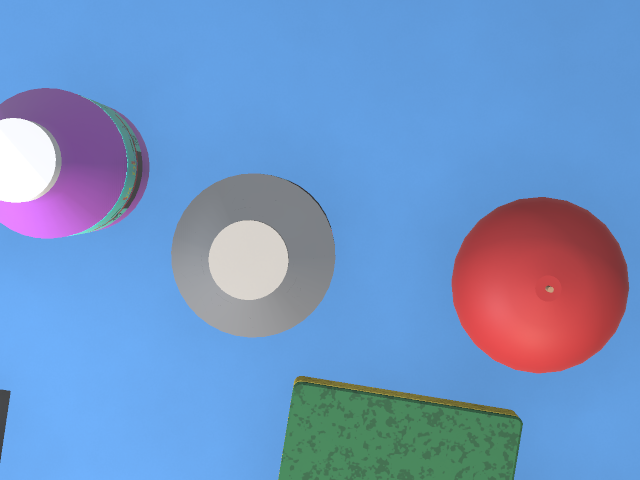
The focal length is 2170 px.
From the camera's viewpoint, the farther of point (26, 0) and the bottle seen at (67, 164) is point (26, 0).
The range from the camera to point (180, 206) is 1002 mm.
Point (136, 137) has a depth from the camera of 965 mm.
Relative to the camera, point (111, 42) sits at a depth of 1000 mm.
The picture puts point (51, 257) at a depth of 1002 mm.
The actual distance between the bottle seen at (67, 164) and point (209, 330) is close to 214 mm.
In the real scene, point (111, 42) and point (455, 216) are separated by 178 mm, point to point.
